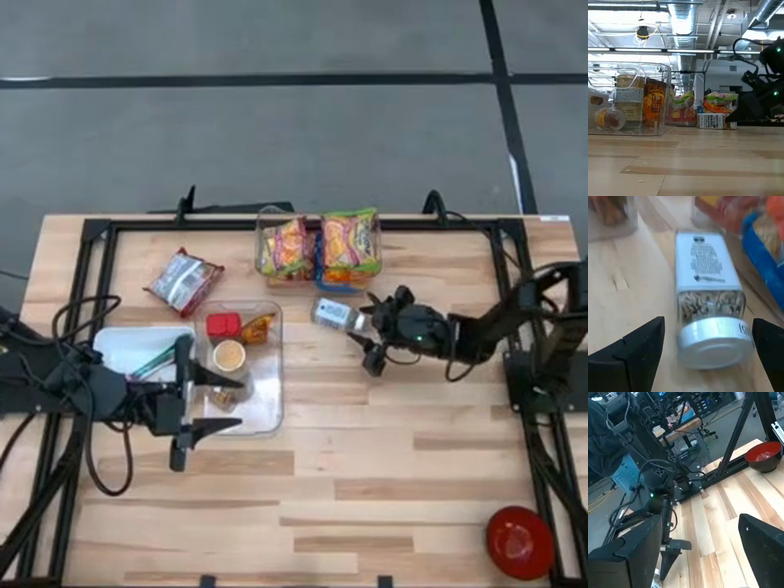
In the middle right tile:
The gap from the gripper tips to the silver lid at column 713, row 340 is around 2.1 cm.
